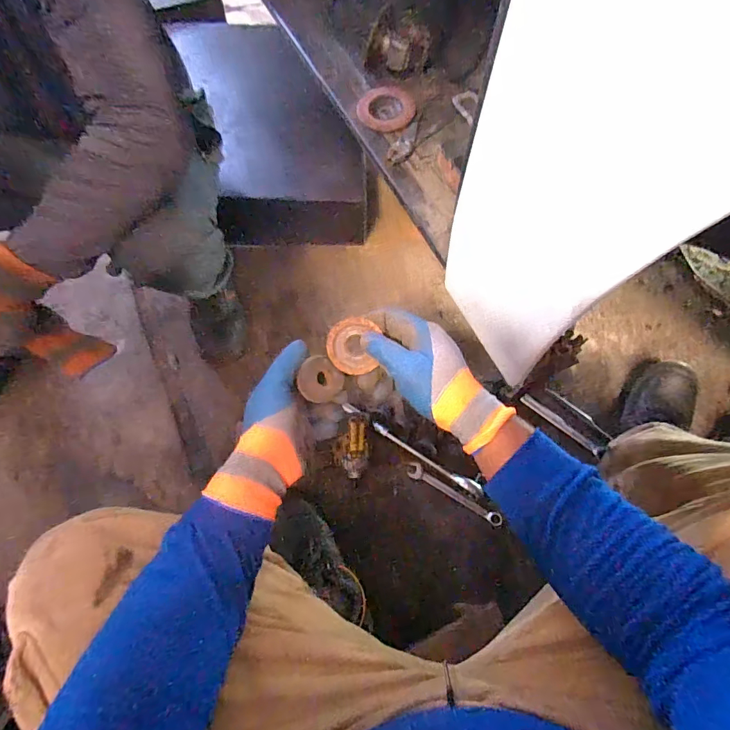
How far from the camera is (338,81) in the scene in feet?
2.408

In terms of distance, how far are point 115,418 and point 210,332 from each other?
23.9cm

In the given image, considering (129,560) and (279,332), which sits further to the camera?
(279,332)

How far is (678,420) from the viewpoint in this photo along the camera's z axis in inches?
28.73

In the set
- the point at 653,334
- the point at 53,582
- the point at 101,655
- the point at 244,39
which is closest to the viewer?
the point at 101,655

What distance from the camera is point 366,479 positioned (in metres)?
0.808

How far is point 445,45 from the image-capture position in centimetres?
65.0

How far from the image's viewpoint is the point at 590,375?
34.56 inches

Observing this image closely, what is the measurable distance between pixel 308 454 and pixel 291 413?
39.6cm

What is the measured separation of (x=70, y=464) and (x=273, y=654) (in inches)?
23.68

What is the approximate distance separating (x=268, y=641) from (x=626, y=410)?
0.736m

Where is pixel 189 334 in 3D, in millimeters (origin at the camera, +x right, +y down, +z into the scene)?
(-360, -62, 875)

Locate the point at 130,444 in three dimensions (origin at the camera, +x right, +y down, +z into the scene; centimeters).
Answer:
(-44.3, 15.1, 80.7)

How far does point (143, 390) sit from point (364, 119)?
0.643 m

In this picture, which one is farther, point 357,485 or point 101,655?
point 357,485

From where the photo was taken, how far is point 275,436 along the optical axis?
1.292ft

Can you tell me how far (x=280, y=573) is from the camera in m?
0.478

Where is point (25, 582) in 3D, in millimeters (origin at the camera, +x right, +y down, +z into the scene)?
(-270, 173, 341)

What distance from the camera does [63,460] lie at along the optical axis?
0.776m

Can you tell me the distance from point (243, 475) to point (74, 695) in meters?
0.171

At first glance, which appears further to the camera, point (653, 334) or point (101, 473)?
point (653, 334)

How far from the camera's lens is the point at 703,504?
0.389 metres

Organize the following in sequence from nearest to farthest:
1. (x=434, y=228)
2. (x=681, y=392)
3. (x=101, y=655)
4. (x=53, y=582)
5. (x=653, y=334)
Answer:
(x=101, y=655)
(x=53, y=582)
(x=434, y=228)
(x=681, y=392)
(x=653, y=334)
